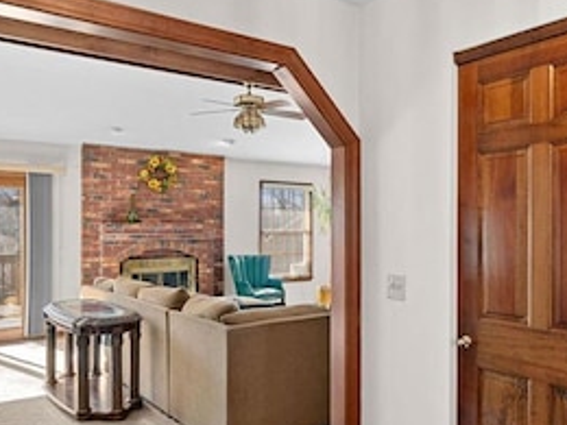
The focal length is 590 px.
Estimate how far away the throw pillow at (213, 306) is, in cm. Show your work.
Endpoints: (183, 305), (238, 309)
Physical size ≈ 35.6 cm
Size in pixels = √((238 − 183)² + (309 − 305)²) = 55 px
Distance from the camera = focal length × physical size ÷ size in pixels = 590 × 35.6 ÷ 55 = 381.9 cm
